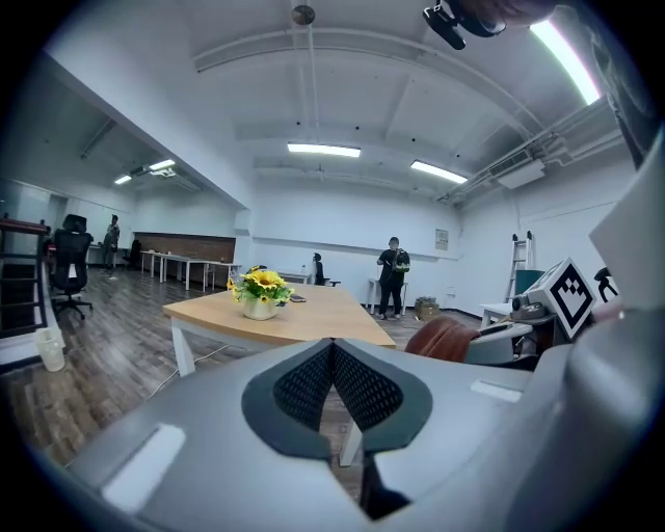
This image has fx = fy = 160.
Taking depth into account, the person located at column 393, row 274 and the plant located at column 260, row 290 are 282 cm apart.
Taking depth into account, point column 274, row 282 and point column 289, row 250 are 333 cm apart.
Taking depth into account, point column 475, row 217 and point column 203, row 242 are 745 cm apart.
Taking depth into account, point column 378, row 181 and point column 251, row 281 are 379 cm apart.
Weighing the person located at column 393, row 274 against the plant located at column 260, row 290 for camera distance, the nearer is the plant.
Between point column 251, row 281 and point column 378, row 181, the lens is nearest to point column 251, row 281.
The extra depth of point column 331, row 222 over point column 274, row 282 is 315 cm.
